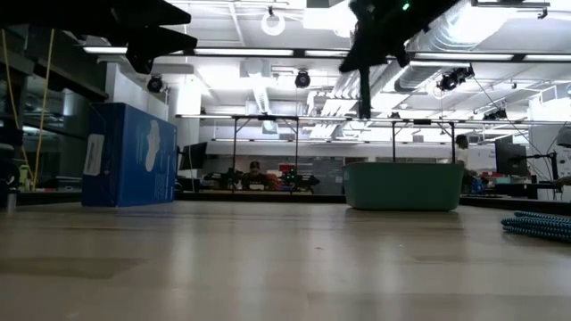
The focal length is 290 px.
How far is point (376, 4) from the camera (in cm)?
45.0
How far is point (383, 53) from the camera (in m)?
0.486
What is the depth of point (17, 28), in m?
0.351
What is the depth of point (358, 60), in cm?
47.6
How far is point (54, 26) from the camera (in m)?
0.360
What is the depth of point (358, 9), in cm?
39.4
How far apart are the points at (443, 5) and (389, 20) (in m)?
0.072
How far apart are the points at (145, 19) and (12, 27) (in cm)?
16.2
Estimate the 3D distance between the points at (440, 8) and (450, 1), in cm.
1.4
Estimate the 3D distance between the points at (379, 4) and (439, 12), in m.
0.087
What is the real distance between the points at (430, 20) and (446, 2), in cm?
2.8
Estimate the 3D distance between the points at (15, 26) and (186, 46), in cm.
19.4
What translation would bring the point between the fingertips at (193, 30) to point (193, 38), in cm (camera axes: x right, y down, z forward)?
-0.6, 0.2, 2.0
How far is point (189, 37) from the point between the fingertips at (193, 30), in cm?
2.3
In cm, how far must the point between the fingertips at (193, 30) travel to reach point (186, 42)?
2.4
